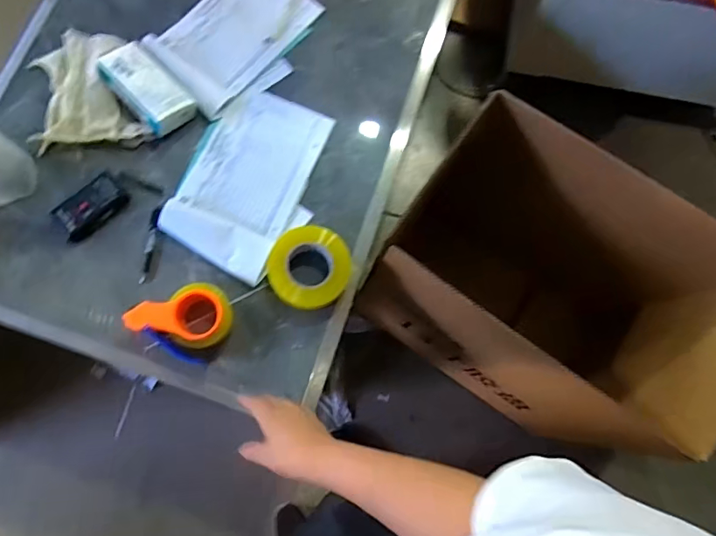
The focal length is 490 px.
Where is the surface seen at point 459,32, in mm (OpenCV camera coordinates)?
(310, -735, 1557)

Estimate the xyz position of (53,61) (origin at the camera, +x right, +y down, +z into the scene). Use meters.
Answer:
(-0.587, -0.399, 0.885)

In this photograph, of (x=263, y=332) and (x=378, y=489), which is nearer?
(x=378, y=489)

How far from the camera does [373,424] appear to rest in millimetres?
1259

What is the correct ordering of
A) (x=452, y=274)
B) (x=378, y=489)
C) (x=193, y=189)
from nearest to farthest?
(x=378, y=489) < (x=193, y=189) < (x=452, y=274)

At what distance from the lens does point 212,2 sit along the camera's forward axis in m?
0.977

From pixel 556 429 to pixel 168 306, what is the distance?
2.734ft

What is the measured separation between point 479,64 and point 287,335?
111.9 centimetres

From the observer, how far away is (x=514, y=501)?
1.053 feet

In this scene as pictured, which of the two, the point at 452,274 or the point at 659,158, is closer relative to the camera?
the point at 452,274

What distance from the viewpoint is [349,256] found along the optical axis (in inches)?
33.23

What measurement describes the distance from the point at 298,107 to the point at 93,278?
0.497m

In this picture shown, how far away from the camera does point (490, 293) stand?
4.517 feet

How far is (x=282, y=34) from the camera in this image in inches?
38.13

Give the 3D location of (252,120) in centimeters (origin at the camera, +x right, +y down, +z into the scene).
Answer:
(-20.6, -28.4, 92.4)

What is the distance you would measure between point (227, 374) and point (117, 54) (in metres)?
0.618

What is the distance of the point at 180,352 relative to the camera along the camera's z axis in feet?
2.564

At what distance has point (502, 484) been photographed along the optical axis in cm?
33.6

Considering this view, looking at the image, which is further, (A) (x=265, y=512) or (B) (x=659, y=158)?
(B) (x=659, y=158)

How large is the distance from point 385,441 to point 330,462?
0.823 meters

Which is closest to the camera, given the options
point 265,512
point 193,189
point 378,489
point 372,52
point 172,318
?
point 378,489

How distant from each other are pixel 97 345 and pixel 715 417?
100.2 cm

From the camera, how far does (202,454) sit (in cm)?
124.8
